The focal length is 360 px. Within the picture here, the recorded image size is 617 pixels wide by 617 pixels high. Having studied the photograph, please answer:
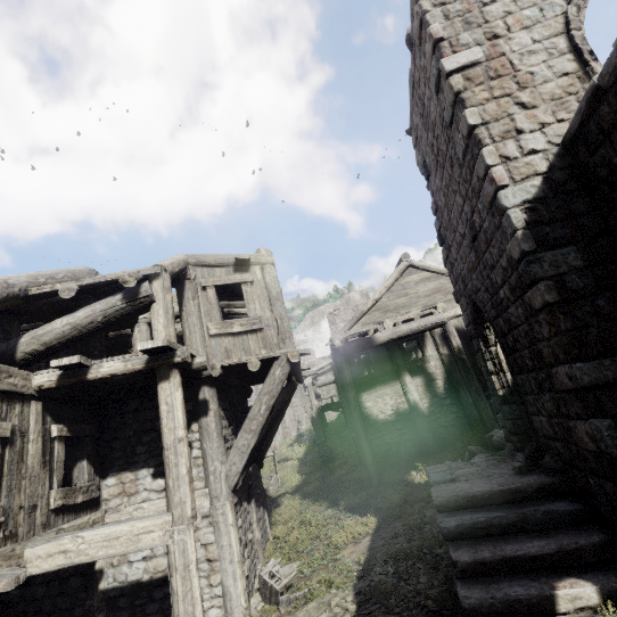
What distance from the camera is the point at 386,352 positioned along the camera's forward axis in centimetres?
1691

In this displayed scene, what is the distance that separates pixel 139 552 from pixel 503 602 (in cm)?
668

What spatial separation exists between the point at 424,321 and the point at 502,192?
9.43 m

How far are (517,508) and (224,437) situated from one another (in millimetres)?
6303

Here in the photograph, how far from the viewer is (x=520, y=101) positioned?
6322 millimetres

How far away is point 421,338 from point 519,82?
1187 centimetres

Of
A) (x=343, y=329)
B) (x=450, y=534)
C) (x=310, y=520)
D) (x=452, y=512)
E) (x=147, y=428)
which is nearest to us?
(x=450, y=534)

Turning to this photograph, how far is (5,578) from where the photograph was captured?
4.57 m

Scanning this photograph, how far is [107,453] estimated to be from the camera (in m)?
8.02

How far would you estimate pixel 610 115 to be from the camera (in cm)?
482

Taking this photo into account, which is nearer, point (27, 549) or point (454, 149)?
point (27, 549)

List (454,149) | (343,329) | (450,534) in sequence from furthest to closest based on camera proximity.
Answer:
(343,329) → (454,149) → (450,534)

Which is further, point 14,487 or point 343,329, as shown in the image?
point 343,329

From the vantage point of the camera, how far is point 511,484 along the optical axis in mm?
6809

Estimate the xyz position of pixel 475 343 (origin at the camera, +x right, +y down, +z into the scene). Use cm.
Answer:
(487, 101, 1079)

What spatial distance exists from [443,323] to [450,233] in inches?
225

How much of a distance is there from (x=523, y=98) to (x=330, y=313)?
35.1m

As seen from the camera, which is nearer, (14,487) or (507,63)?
(14,487)

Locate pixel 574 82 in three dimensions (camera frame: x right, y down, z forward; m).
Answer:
(4.43, -3.77, 6.17)

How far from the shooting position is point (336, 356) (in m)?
16.8

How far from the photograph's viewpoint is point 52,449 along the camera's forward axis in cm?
661

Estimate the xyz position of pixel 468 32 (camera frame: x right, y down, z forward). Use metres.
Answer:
(3.02, -5.21, 6.92)

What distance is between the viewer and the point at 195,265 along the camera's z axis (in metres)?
9.65
